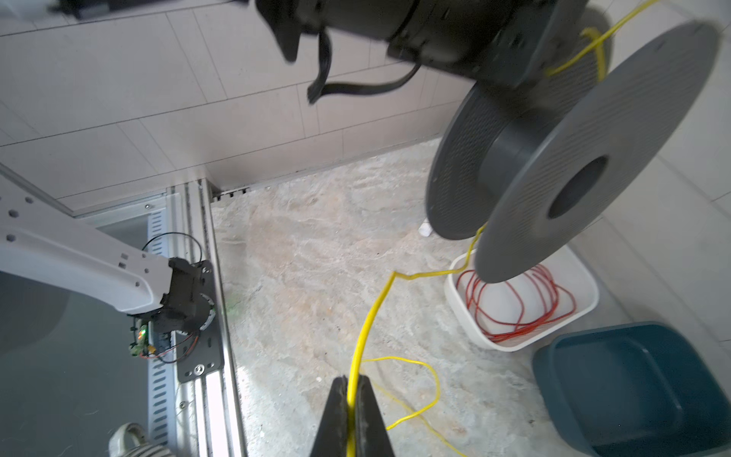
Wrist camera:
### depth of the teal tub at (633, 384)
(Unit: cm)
about 43.7 cm

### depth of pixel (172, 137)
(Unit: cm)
about 51.6 cm

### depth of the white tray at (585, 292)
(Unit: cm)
about 45.5 cm

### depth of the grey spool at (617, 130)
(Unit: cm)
about 16.4 cm

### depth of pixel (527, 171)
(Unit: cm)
about 15.3 cm

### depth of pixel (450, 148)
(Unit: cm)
about 20.2 cm

